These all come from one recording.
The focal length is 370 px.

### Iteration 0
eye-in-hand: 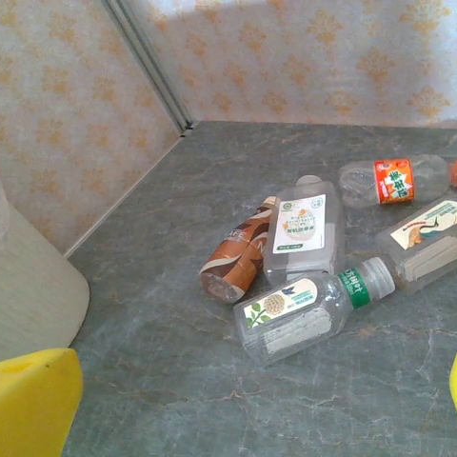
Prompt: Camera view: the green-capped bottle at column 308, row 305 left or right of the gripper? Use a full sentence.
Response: To reach the green-capped bottle at column 308, row 305, the hand has to go right.

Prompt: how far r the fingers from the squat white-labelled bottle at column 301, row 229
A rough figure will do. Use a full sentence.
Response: The squat white-labelled bottle at column 301, row 229 is located 35cm from the end effector's fingertips.


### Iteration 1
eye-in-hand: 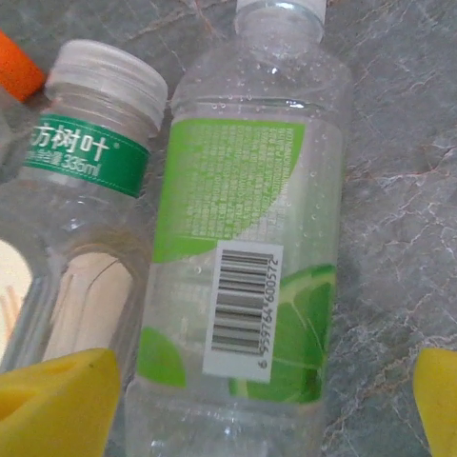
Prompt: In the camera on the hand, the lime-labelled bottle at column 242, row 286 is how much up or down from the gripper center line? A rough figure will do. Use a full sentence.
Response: In the wrist view, the vertical jog that puts the tool tip in line with the lime-labelled bottle at column 242, row 286 is 2cm up.

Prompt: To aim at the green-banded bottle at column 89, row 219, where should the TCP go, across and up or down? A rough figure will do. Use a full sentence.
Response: The horizontal and vertical correction to target the green-banded bottle at column 89, row 219 is 6cm left and 2cm up.


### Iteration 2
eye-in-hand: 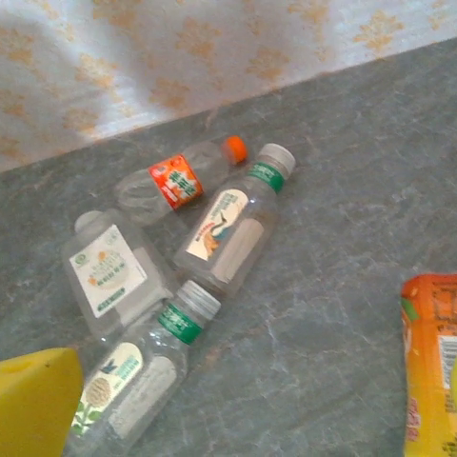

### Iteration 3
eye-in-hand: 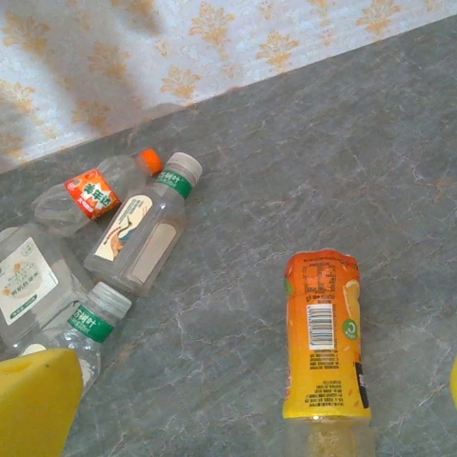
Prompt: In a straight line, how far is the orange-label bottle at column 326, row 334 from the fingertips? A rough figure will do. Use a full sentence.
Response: Measured at the fingertips, my distance to the orange-label bottle at column 326, row 334 is 19cm.


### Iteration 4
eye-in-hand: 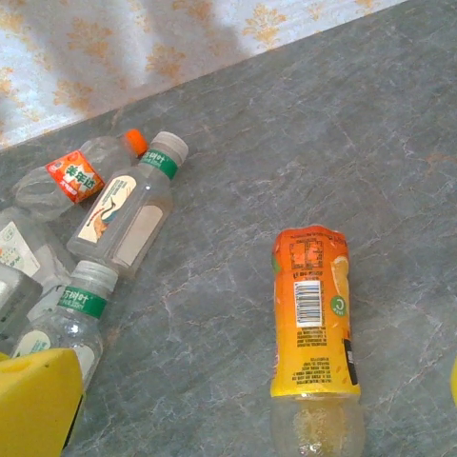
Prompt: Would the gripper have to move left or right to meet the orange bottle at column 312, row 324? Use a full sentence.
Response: The side of the gripper that the orange bottle at column 312, row 324 is on is the right.


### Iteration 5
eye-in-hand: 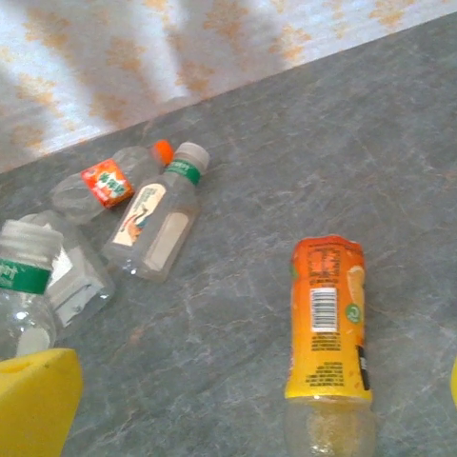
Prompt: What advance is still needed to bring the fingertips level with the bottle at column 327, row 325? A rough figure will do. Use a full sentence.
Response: Ignoring sideways offset, the bottle at column 327, row 325 is ahead of the fingertips along the gripper's axis by 14cm.

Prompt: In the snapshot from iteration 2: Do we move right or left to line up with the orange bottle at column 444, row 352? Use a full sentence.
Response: Relative to the gripper, the orange bottle at column 444, row 352 is on the right.

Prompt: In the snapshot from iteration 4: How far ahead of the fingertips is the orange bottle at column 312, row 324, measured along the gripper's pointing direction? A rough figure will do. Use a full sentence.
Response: The fingertips would draw level with the orange bottle at column 312, row 324 after a forward move of 14cm.

